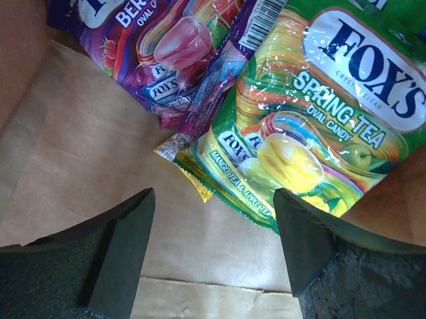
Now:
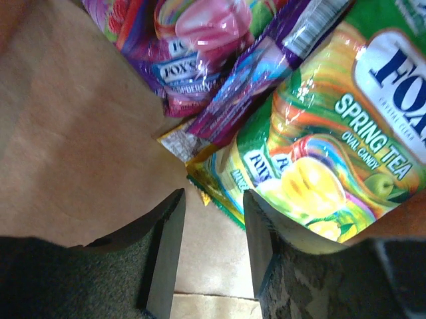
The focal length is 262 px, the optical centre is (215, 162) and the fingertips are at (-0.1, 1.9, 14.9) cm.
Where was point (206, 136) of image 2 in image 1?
[193, 134]
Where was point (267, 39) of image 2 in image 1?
[228, 44]
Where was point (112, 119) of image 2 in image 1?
[114, 137]
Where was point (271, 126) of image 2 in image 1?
[237, 108]
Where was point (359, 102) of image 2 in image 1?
[316, 77]
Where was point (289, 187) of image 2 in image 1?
[266, 165]
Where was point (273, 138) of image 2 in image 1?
[241, 118]
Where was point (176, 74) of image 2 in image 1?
[162, 93]
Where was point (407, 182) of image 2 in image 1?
[385, 151]
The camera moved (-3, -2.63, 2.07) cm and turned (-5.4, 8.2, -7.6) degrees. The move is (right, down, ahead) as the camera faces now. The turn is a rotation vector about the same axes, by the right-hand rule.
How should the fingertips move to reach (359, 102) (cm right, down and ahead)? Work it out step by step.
In image 1: (316, 77)
Lens distortion: small
Without the rotation = (316, 77) rotated by (5.4, -8.2, 7.6) degrees = (289, 65)
Parallax in x = 289 - 359 = -70 px
Pixels from centre = 289 - 215 = 74 px
Depth = (focal length * move right - pixels from centre * move ahead) / parallax = (262 * (-3) - 74 * 2.07) / (-70) = (-786 - 153.18) / (-70) = -939.18 / (-70) = 13.4 cm
Right of the camera = (x - centre x) * depth / focal length = (359 - 215) * 13.4 / 262 = 7.4 cm
Down from the camera = (y - centre y) * depth / focal length = (102 - 162) * 13.4 / 262 = -3.1 cm
Offset = (right, down, depth) - fingertips = (7.4, -3.1, 13.4) - (-0.1, 1.9, 14.9) = (7.5, -5.0, -1.5) cm
Between the fingers? no
